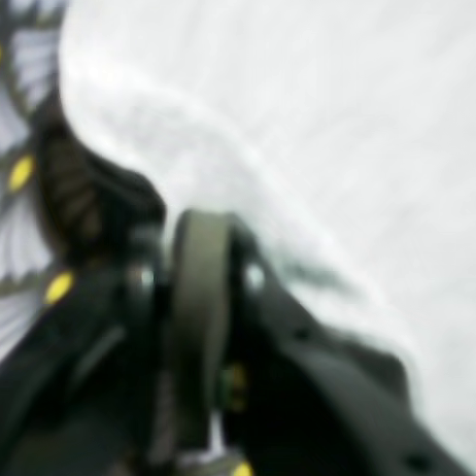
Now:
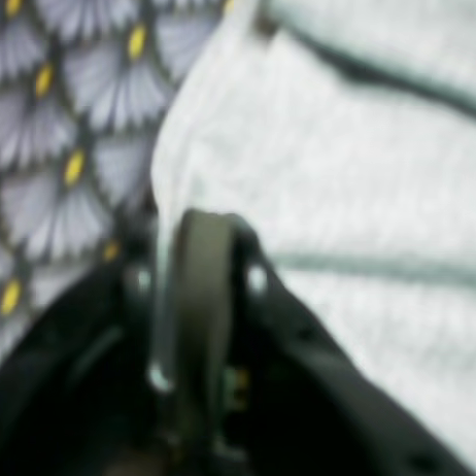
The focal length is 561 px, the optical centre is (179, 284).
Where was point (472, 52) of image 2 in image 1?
out of view
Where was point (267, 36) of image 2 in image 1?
out of view
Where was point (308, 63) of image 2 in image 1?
out of view
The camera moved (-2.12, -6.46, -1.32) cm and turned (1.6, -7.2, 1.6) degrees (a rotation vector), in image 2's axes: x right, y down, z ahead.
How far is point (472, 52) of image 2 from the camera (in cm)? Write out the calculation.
Match in image 1: out of view, so can't triangulate
Depth by eye ~ 13.3 cm
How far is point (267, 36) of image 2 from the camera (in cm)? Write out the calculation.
Match in image 1: out of view, so can't triangulate
Depth by eye ~ 13.8 cm
